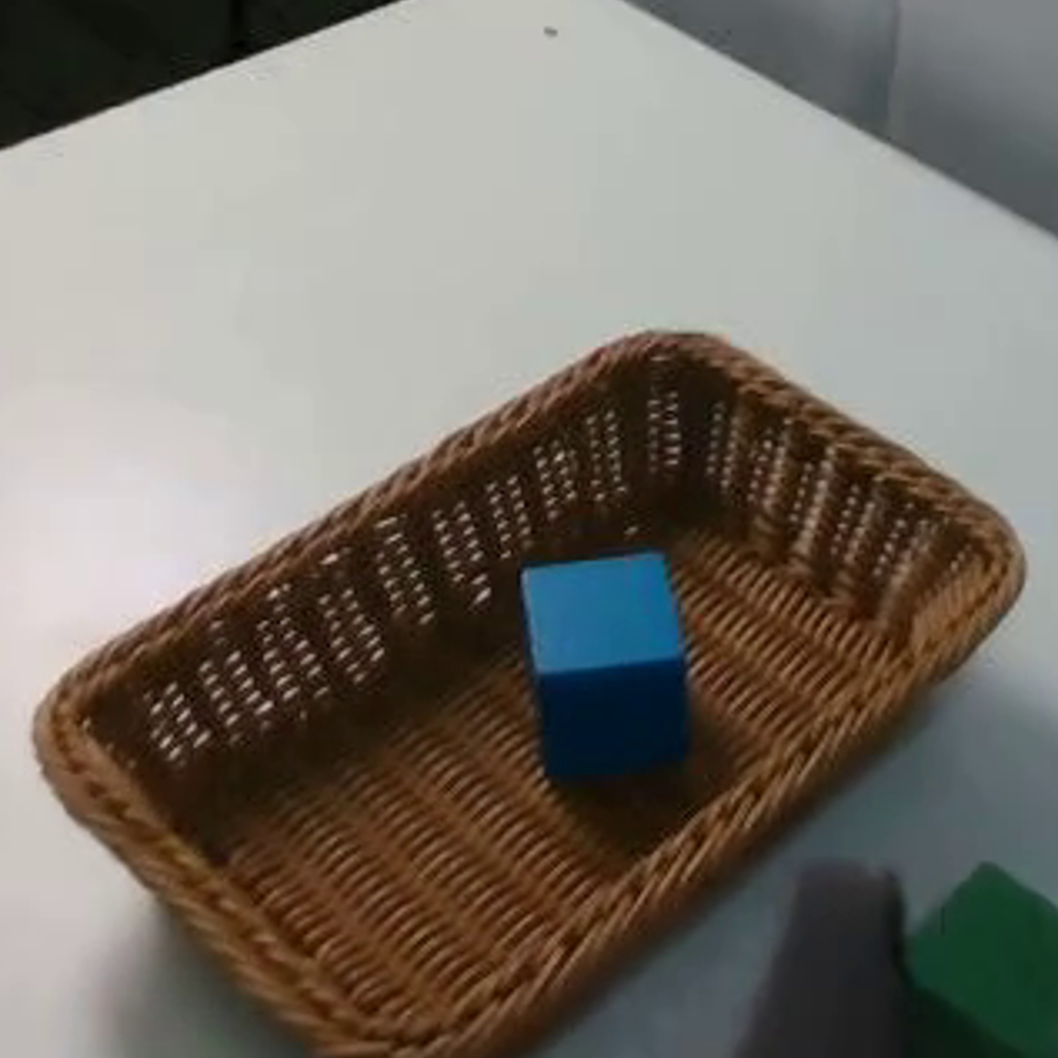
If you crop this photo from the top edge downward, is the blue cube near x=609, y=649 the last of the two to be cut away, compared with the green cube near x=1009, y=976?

no

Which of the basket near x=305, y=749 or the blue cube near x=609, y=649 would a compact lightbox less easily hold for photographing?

the basket

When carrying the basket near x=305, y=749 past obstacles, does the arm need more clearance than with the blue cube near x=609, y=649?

yes

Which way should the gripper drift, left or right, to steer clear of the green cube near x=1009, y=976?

left

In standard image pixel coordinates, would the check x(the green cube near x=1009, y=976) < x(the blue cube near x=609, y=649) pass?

no

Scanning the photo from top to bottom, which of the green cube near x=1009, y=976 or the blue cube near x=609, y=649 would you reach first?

the blue cube

